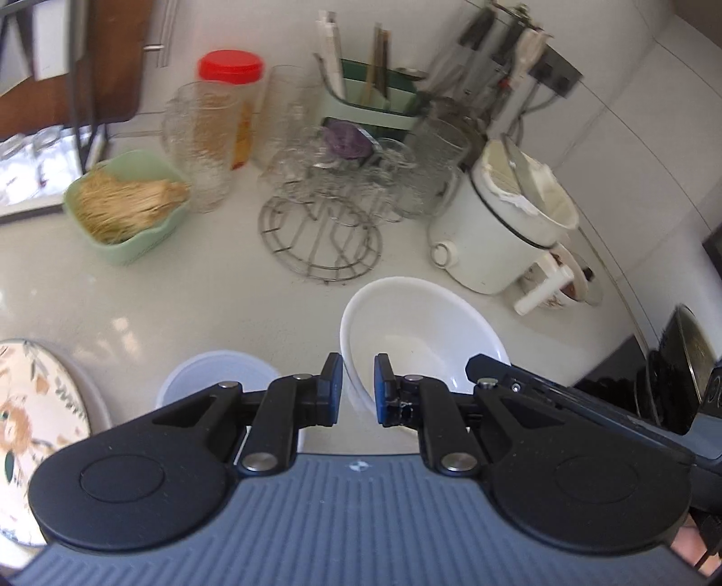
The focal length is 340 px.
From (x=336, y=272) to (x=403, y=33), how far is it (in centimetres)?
40.5

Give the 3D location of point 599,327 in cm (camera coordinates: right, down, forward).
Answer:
(52.8, 10.0, 61.2)

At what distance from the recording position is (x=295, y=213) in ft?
1.487

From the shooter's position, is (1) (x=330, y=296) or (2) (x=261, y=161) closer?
(1) (x=330, y=296)

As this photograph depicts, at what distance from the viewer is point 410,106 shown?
1.640 ft

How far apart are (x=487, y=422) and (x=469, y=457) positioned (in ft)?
0.083

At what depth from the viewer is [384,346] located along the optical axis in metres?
0.217

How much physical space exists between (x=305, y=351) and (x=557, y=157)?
0.958 meters

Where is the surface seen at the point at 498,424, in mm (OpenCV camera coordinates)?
(34, 35, 74)

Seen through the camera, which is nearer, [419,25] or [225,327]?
[225,327]

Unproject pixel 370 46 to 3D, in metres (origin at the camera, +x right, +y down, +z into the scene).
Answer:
(0.015, -0.374, 0.444)

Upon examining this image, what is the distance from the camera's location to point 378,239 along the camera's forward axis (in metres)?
0.484

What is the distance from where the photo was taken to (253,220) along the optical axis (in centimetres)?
42.5

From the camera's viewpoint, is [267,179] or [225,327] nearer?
[225,327]

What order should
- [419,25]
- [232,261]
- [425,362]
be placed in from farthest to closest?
[419,25] → [232,261] → [425,362]

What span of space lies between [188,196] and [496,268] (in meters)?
0.405

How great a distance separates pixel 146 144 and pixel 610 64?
1.072 m

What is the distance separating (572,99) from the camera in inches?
25.96

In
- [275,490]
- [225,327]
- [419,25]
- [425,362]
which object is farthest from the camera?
[419,25]

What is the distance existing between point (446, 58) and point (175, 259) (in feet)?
1.662

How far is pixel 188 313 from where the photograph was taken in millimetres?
322

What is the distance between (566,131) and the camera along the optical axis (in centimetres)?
77.2

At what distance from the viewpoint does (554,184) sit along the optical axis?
1.317ft
